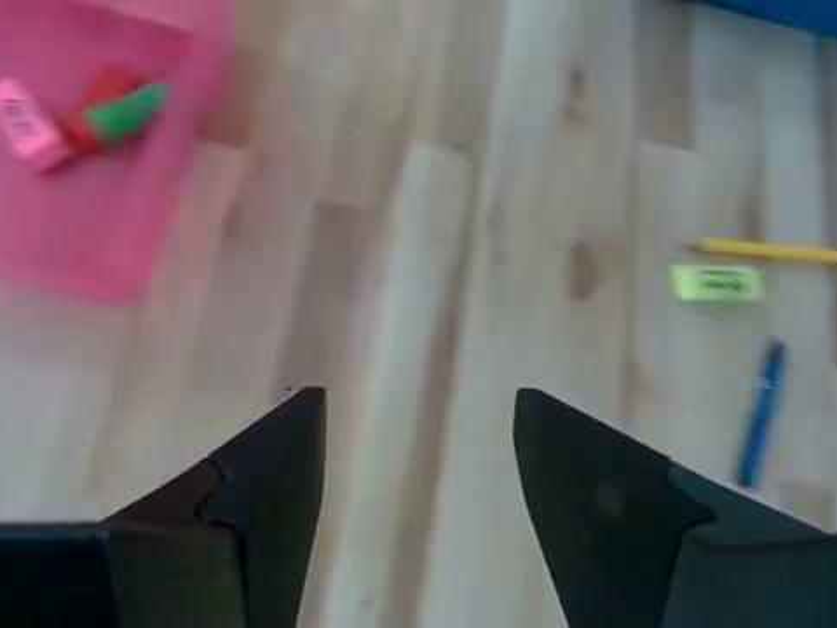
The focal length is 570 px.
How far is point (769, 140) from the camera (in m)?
0.363
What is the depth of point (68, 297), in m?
0.271
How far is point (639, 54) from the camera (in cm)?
36.8
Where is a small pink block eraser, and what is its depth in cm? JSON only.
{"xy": [4, 102], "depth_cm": 28.4}
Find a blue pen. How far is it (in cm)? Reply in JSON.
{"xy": [764, 409], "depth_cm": 30.6}
